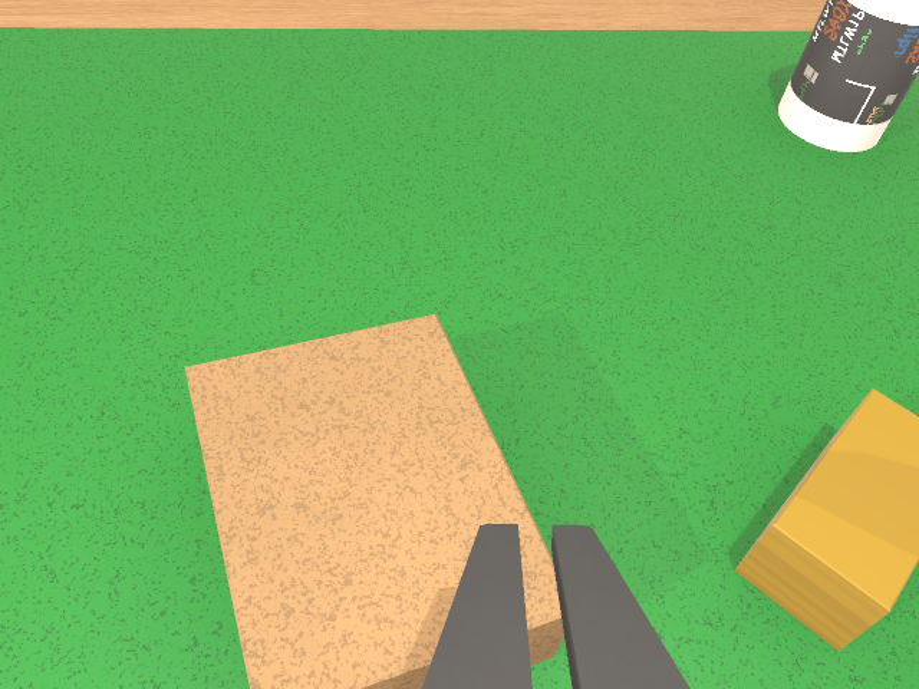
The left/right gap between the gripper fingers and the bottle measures 0.15 m to the right.
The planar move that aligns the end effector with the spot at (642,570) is 0.04 m to the right and 0.05 m down.
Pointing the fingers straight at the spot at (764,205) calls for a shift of 0.11 m to the right and 0.03 m up.
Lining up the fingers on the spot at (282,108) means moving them 0.10 m to the left and 0.07 m up.
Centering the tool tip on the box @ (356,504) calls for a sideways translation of 0.04 m to the left.
